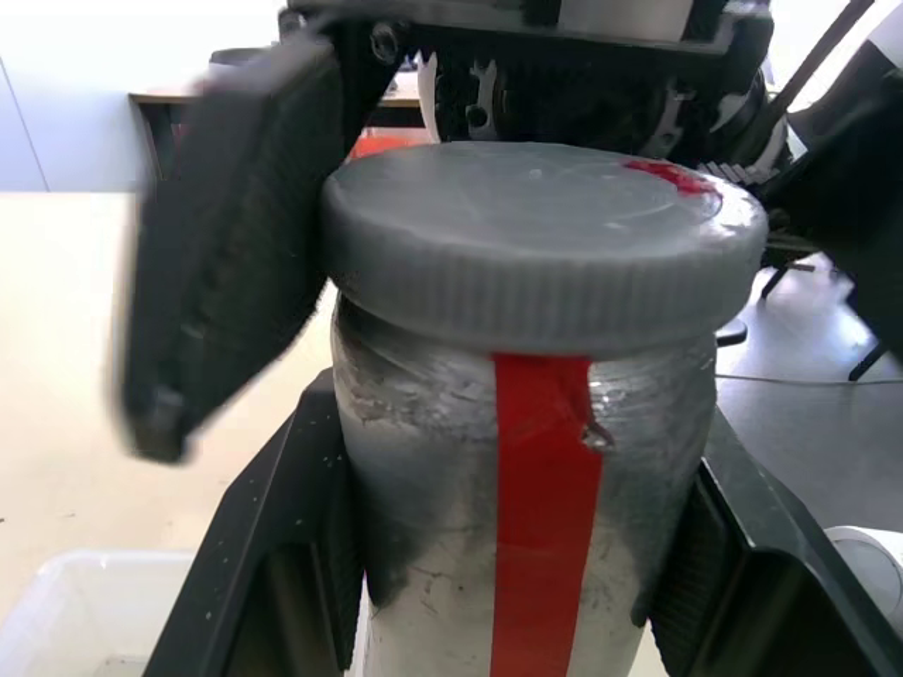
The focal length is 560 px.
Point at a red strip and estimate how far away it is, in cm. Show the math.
Location: (550, 476)
Edges: (499, 516), (593, 517)
Size in the image = √((593 − 499)² + (517 − 516)²) = 94 px
Physical size ≈ 1.0 cm
Depth = focal length × physical size ÷ size in the image = 560 × 1.0 ÷ 94 = 6.0 cm
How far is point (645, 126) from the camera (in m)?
0.10
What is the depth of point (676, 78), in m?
0.09
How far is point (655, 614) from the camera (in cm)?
7.3
